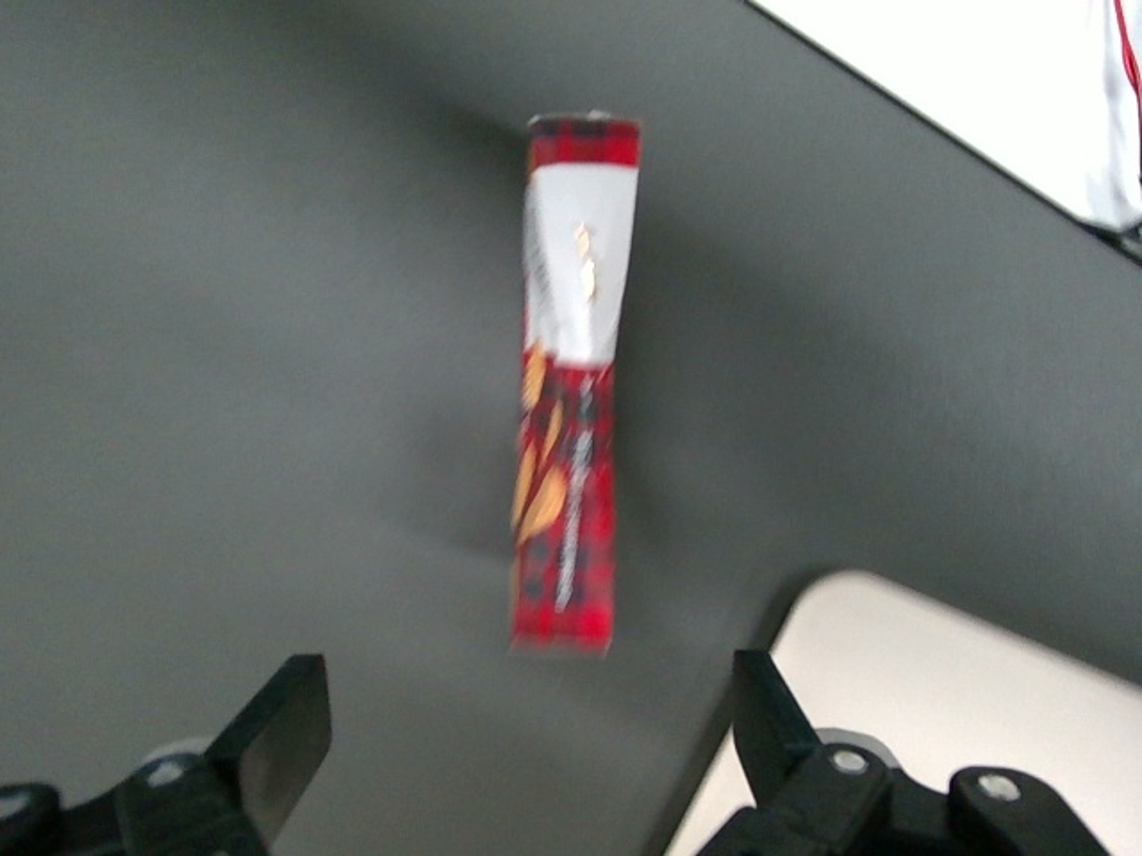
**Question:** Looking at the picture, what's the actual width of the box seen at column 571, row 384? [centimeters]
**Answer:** Maybe 3.8 centimeters.

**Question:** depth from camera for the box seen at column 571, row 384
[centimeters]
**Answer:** Roughly 28.1 centimeters.

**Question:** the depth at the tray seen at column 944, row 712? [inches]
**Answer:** 17.0 inches from the camera.

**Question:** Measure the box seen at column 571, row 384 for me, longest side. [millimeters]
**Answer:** Looks like 214 millimeters.

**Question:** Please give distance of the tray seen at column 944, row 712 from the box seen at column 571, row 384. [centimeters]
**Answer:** About 33.8 centimeters.

